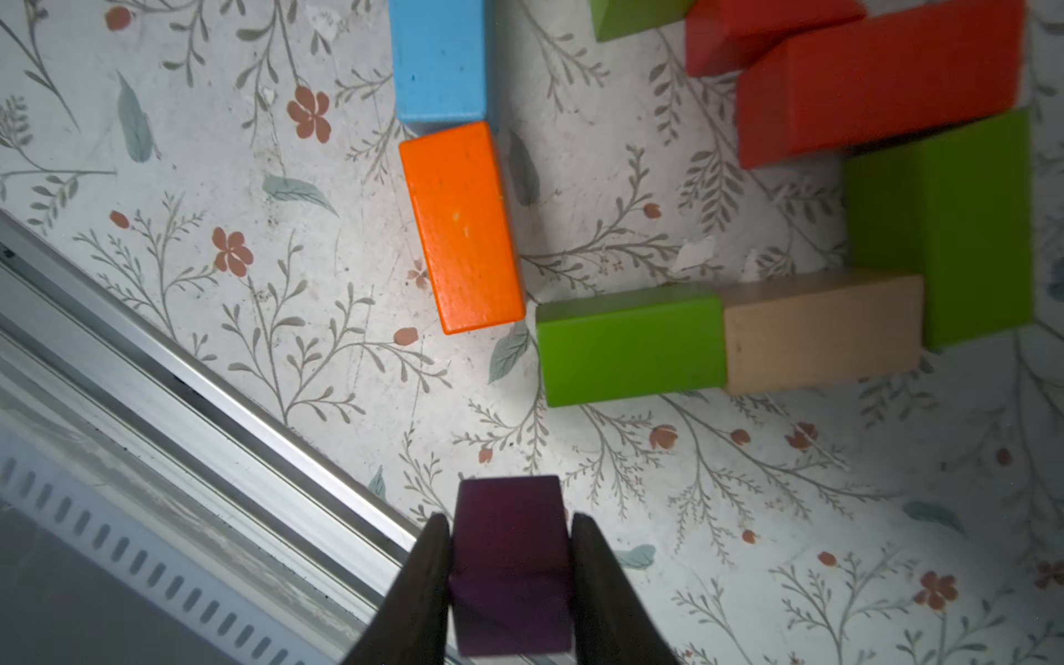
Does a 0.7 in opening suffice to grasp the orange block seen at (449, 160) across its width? no
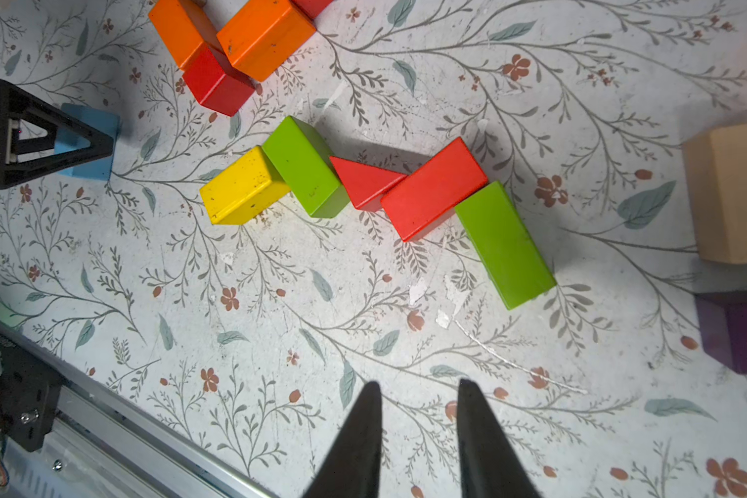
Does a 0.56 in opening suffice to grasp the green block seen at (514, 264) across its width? no
